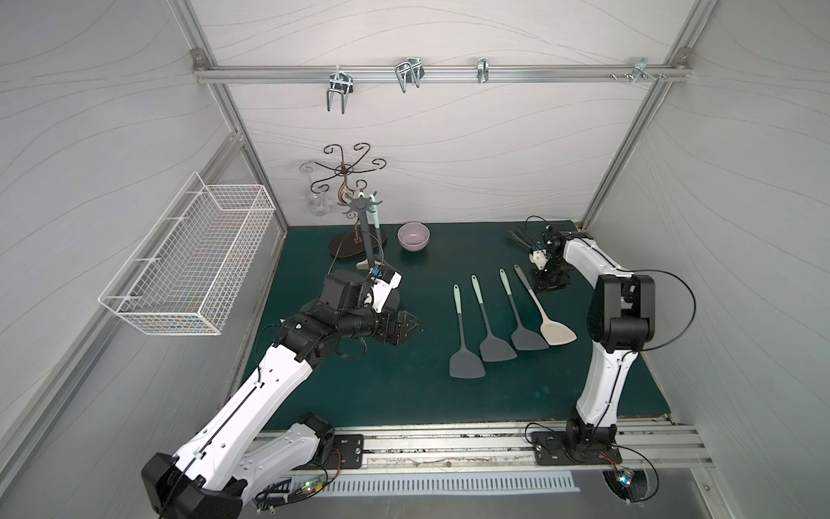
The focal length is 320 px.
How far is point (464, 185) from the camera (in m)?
1.189
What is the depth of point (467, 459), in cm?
74.5
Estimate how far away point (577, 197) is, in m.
1.172
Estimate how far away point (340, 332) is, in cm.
53.7
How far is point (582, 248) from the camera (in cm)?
69.7
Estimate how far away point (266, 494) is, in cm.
69.1
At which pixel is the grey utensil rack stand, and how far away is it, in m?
(363, 206), 0.719 m
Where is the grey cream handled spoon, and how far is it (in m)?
(547, 328), 0.957 m
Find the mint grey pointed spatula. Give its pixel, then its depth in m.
(373, 208), 0.757 m
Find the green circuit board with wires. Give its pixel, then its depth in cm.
(267, 499), 68.1 cm
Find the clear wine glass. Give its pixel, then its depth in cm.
(317, 200), 101.3 cm
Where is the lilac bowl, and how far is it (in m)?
(413, 236), 1.149 m
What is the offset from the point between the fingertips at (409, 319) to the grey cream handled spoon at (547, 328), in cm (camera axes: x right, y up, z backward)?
40.8, -7.6, -24.6
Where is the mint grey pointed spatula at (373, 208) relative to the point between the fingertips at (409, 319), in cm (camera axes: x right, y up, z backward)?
-8.7, 25.5, -4.6
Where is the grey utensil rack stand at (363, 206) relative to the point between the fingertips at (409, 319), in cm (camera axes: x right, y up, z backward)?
-10.4, 25.6, -0.8
